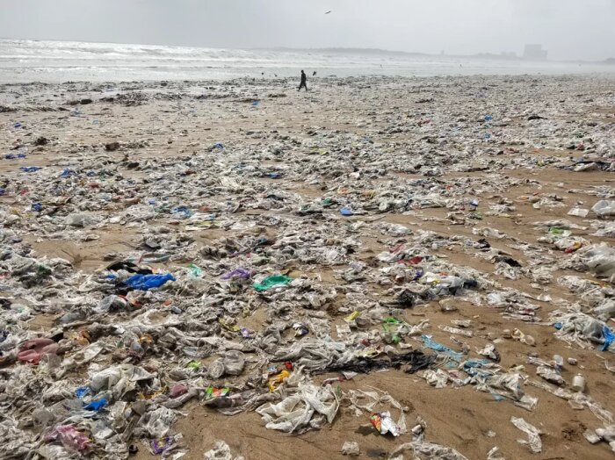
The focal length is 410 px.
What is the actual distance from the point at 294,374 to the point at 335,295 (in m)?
1.26

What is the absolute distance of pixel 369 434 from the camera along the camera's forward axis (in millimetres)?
2771

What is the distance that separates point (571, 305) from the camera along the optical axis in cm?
404

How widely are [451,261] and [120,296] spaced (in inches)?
149

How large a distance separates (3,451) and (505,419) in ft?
10.9

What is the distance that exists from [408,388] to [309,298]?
1470 millimetres

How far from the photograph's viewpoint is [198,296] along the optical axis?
4449 millimetres

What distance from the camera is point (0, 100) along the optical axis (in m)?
17.5

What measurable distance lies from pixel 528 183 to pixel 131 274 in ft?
22.8

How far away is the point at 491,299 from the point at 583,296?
3.04ft

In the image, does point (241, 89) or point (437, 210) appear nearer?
point (437, 210)

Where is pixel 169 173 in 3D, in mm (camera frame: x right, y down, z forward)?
(-2948, -1207, 8797)

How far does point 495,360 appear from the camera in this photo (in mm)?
3406

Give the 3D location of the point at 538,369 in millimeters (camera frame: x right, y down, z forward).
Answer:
(1836, 1108, 3287)

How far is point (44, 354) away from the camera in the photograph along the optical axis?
3.44 metres

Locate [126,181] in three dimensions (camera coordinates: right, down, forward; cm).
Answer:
(-365, -98, 830)

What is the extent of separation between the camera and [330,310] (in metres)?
4.19

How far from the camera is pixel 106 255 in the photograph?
5.35 m

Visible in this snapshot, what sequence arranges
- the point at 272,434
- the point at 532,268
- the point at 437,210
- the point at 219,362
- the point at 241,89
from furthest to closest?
the point at 241,89
the point at 437,210
the point at 532,268
the point at 219,362
the point at 272,434

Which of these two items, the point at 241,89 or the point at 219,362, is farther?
the point at 241,89

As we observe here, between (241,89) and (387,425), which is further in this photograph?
(241,89)

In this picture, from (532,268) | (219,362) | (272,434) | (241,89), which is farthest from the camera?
(241,89)

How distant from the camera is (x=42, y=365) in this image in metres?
3.33
